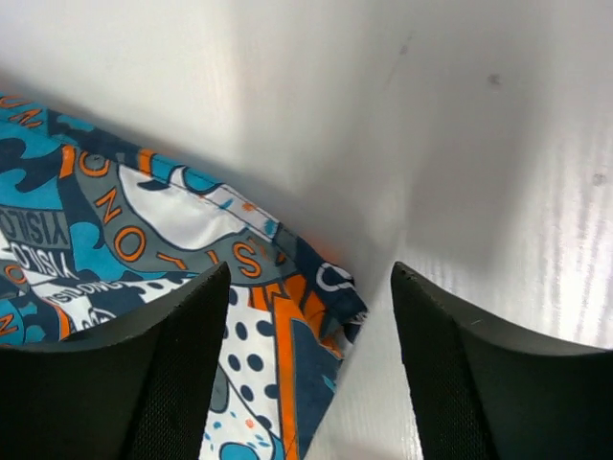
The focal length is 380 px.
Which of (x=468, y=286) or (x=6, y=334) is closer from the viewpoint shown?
(x=468, y=286)

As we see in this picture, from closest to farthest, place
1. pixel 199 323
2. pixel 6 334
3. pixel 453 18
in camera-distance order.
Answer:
1. pixel 199 323
2. pixel 453 18
3. pixel 6 334

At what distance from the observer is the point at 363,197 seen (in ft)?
0.61

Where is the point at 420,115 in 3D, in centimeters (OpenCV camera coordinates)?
(4.8, -4.8, 16.4)

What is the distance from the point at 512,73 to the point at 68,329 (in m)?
0.35

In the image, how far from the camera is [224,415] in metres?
0.23

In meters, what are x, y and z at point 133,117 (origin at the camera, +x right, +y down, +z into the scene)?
(-0.114, -0.068, 0.236)

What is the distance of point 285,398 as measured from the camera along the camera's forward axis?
0.674 feet

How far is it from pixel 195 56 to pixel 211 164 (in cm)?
5.9

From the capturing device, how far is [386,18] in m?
0.16

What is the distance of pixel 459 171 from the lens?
163 mm

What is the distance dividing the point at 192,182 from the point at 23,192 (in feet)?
0.41

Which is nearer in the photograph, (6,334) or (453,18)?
(453,18)

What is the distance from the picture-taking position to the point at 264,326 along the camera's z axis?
7.70 inches

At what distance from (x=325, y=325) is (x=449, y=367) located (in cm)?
9.8

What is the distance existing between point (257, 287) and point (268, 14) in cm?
13.4

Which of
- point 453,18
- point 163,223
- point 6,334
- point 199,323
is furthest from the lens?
point 6,334

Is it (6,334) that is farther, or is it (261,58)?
(6,334)

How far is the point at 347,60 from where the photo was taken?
0.17 m

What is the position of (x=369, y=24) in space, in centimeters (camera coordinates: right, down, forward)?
(2.5, -8.7, 16.2)

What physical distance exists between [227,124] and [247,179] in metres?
0.03

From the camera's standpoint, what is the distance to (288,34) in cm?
17.9

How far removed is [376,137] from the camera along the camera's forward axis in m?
0.17
